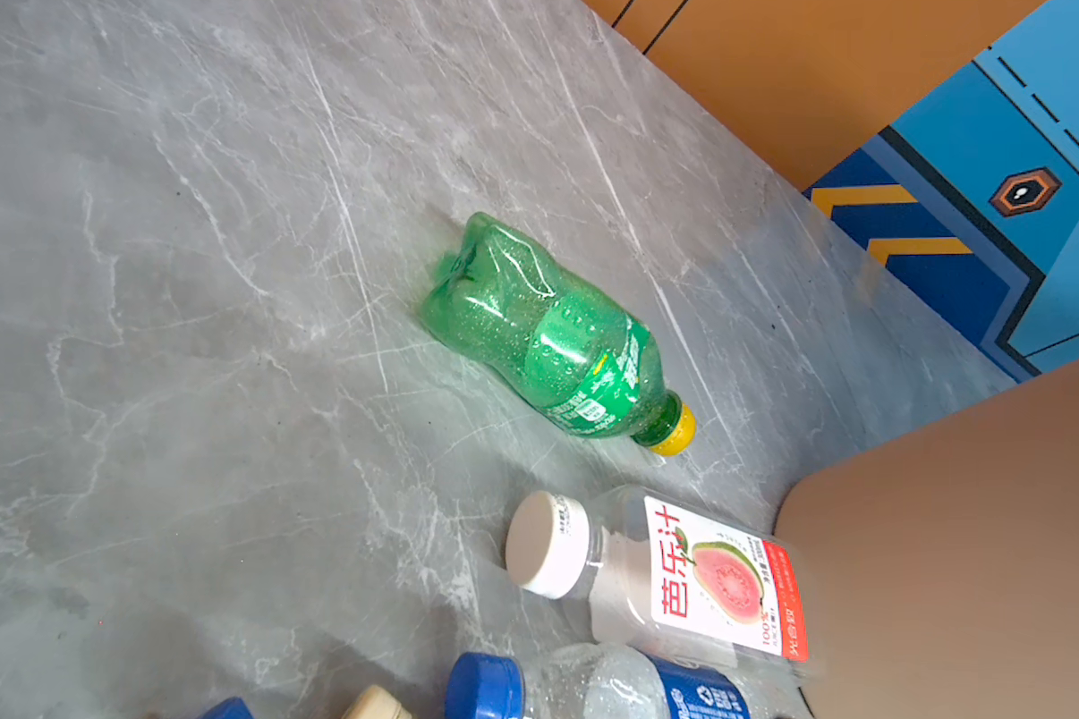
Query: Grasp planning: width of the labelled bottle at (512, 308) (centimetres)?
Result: 5.8 centimetres
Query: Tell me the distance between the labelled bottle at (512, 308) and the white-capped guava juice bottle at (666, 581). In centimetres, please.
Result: 12.6 centimetres
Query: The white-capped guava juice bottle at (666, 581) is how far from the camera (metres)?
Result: 0.253 metres
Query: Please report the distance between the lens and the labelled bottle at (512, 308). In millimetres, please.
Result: 258 millimetres
